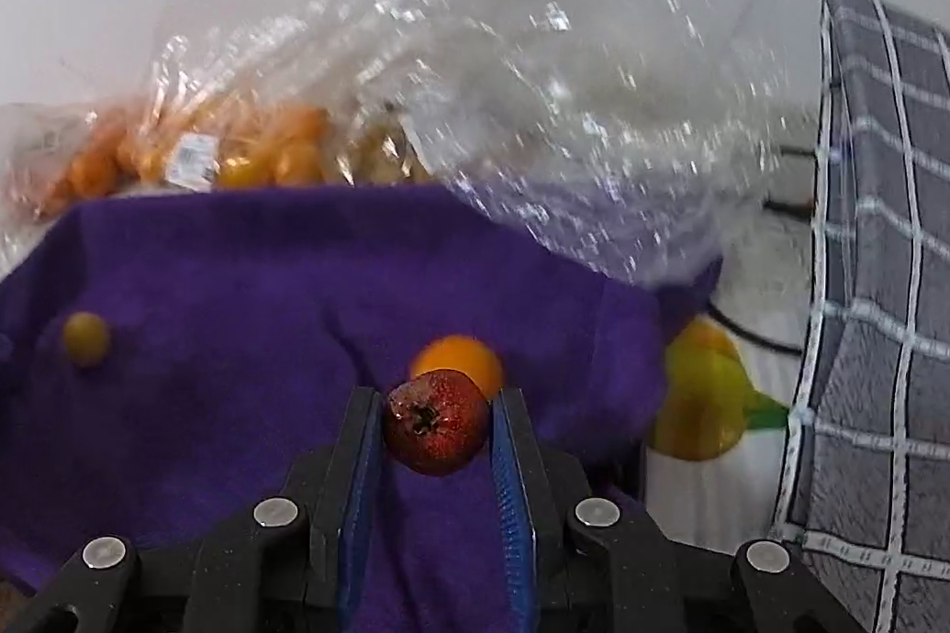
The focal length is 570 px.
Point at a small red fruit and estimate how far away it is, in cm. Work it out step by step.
Position in the image: (437, 416)
Edges: (413, 379), (460, 467)
Span in pixels = √((460 − 413)² + (467 − 379)²) = 100 px
Real span ≈ 2.1 cm
Distance = focal length × real span ÷ span in pixels = 570 × 2.1 ÷ 100 = 12.0 cm
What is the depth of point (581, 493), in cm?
8.4
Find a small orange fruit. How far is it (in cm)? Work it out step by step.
Position in the image: (437, 350)
Edges: (421, 351), (504, 376)
Span in pixels = √((504 − 421)² + (376 − 351)²) = 87 px
Real span ≈ 2.9 cm
Distance = focal length × real span ÷ span in pixels = 570 × 2.9 ÷ 87 = 19.0 cm
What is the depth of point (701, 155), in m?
0.202
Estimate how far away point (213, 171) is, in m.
0.336
